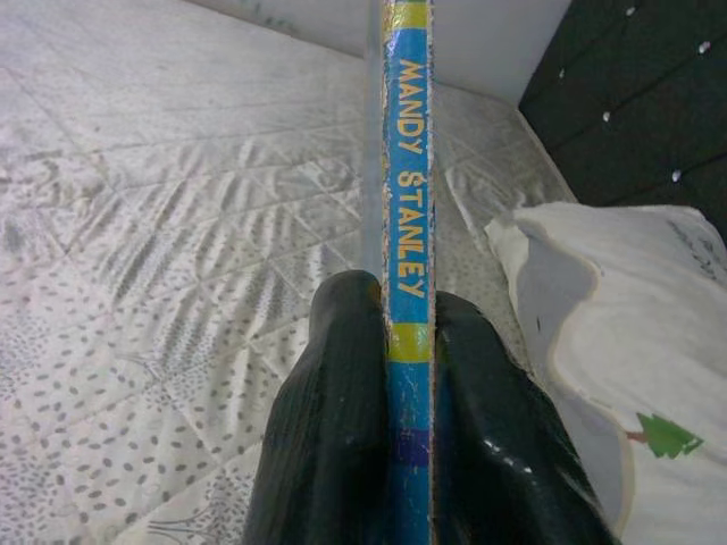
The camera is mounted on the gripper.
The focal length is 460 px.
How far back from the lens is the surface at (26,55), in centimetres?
77.0
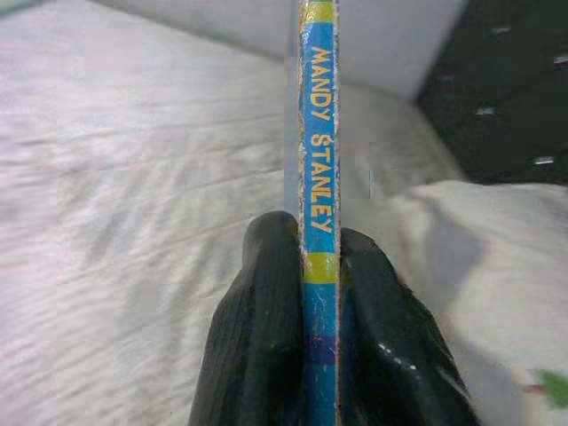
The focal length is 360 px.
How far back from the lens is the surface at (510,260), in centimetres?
49.3
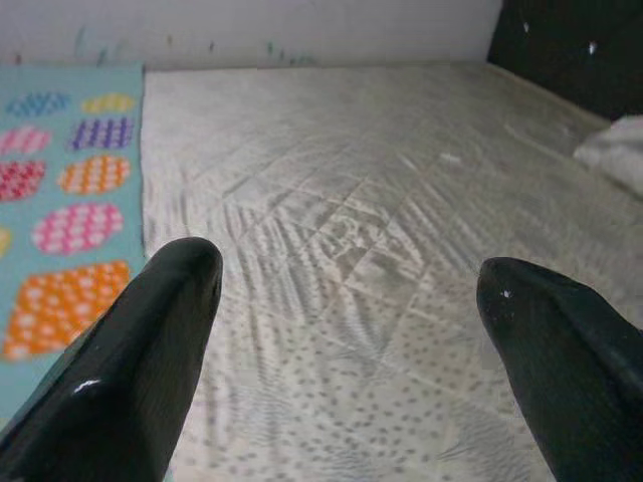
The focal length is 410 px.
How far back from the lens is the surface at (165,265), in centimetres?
8.3
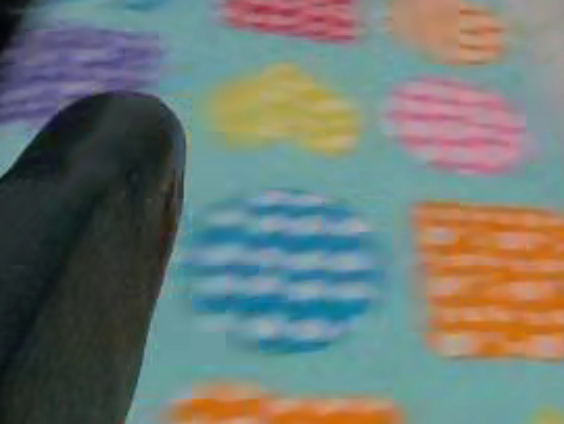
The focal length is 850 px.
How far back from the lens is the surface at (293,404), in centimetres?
49.3
